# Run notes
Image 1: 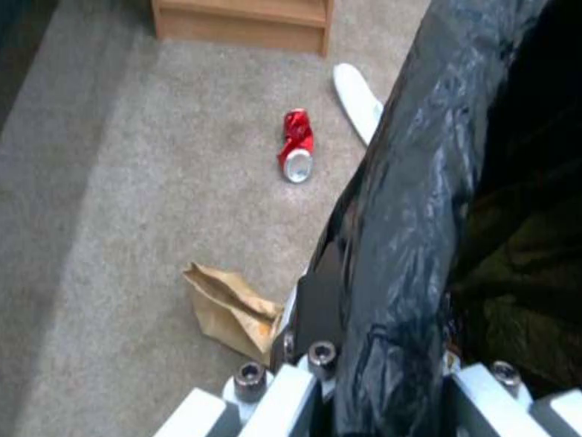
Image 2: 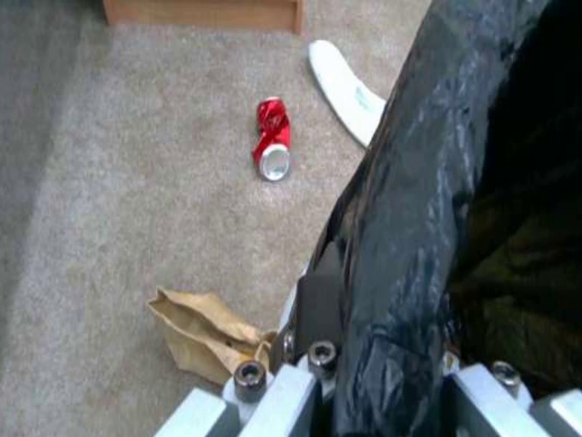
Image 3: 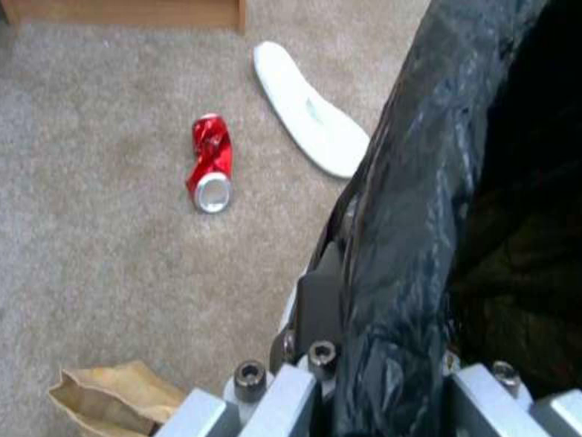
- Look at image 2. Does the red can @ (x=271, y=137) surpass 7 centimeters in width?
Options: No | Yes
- No
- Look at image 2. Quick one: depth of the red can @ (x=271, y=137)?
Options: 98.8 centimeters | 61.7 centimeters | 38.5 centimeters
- 61.7 centimeters
